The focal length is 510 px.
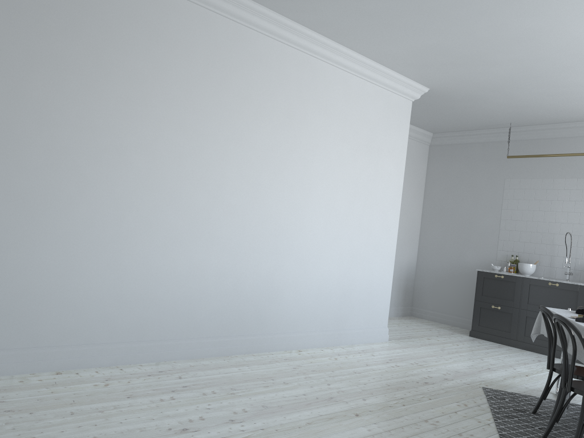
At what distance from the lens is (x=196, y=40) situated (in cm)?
450

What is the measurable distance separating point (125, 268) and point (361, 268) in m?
3.00

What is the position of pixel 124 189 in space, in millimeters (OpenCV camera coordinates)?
(-1368, -240, 4132)

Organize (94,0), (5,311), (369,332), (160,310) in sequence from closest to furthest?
1. (5,311)
2. (94,0)
3. (160,310)
4. (369,332)

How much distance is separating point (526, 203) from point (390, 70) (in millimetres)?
3454

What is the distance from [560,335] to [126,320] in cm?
332

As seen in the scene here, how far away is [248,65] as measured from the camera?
488cm

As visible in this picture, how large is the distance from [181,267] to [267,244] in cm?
100

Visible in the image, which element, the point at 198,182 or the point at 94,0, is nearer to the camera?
the point at 94,0

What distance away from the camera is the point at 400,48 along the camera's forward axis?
5.41 m

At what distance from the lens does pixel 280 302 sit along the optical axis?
210 inches

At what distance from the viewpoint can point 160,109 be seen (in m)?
4.30

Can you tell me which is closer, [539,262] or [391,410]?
[391,410]

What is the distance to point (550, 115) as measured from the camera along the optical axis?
7215 millimetres

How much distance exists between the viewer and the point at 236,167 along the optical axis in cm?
486

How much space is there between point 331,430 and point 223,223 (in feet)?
7.23

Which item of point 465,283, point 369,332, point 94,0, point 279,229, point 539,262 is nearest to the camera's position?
point 94,0

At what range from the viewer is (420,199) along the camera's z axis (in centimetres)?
926

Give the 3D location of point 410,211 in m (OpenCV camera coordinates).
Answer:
(2.14, -0.14, 9.09)

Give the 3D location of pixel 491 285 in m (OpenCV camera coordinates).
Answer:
(2.99, 1.00, 7.58)

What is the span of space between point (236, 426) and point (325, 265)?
279cm

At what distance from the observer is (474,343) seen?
23.5 feet

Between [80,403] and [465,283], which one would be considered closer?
[80,403]
